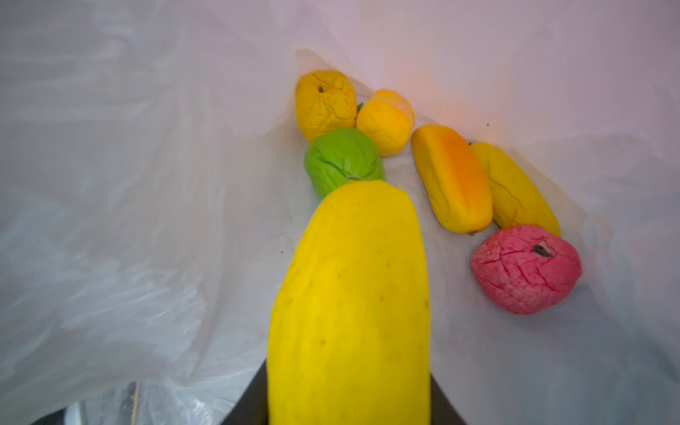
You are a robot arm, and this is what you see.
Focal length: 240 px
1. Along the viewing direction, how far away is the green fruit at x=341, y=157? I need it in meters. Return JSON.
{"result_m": 0.205}
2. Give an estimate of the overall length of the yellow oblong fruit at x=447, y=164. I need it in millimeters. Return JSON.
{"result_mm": 112}
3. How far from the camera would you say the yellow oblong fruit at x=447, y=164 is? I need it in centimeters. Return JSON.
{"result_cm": 23.4}
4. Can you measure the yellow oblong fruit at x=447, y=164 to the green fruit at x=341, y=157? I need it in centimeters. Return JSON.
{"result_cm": 10.8}
